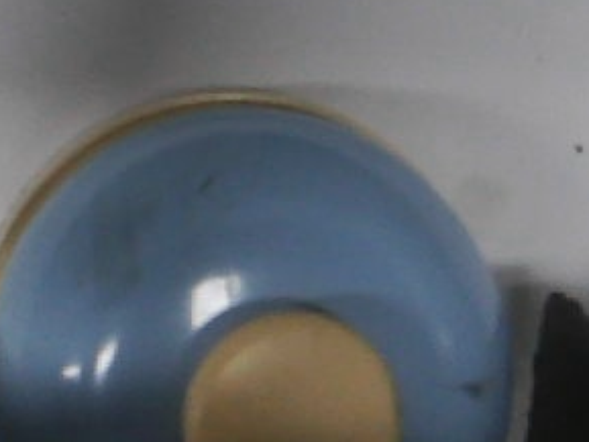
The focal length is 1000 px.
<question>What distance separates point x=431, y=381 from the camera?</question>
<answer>10.2 cm from the camera.</answer>
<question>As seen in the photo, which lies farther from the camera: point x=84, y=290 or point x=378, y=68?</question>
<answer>point x=378, y=68</answer>
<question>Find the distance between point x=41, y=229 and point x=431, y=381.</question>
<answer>About 4.3 cm.</answer>
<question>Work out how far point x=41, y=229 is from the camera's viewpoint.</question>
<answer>It's roughly 10.4 cm from the lens.</answer>
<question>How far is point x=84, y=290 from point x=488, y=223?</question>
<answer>roughly 6.4 cm</answer>
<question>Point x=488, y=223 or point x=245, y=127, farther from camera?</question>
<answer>That's point x=488, y=223.</answer>
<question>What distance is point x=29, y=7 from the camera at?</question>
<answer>12.5 cm from the camera.</answer>
